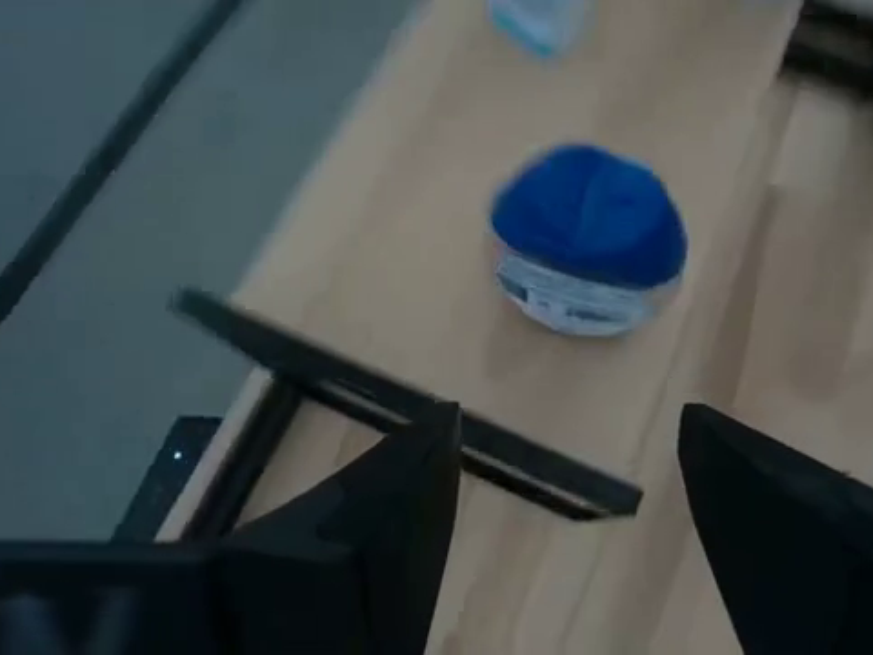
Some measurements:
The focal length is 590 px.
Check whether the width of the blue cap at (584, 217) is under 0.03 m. No.
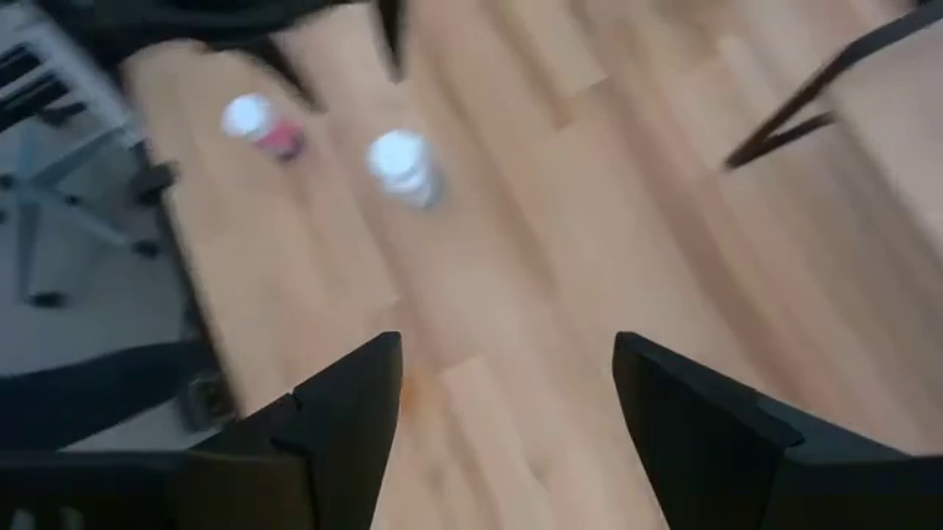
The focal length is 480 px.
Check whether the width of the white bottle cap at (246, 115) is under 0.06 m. Yes.
